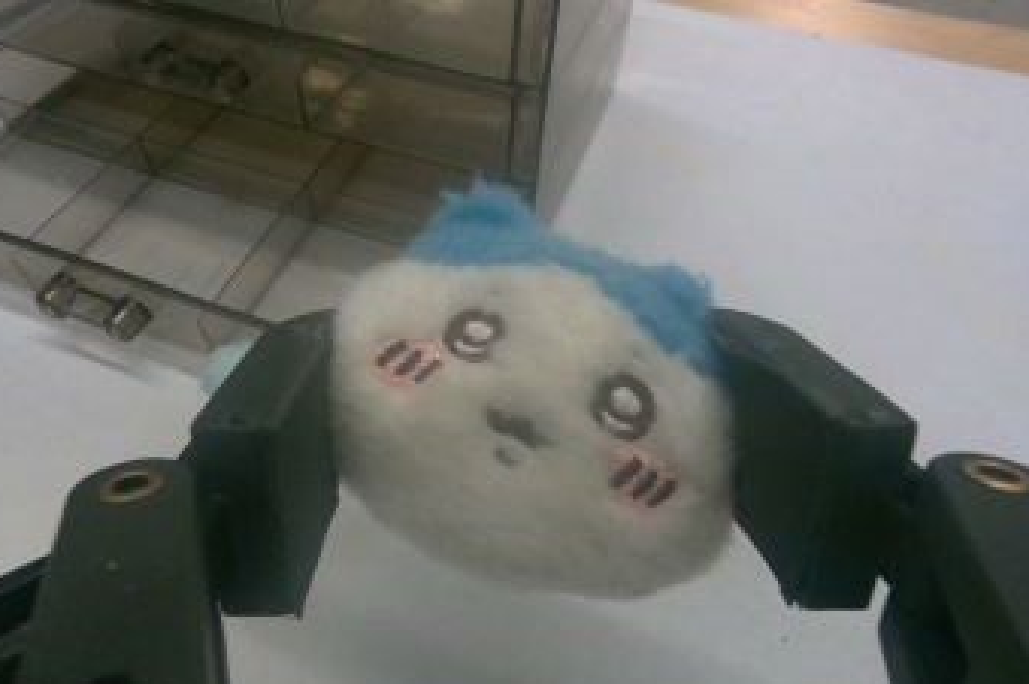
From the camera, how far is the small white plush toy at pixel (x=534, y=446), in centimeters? I'd say 7.0 centimeters.
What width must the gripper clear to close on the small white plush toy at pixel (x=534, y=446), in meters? That'd be about 0.052 meters.
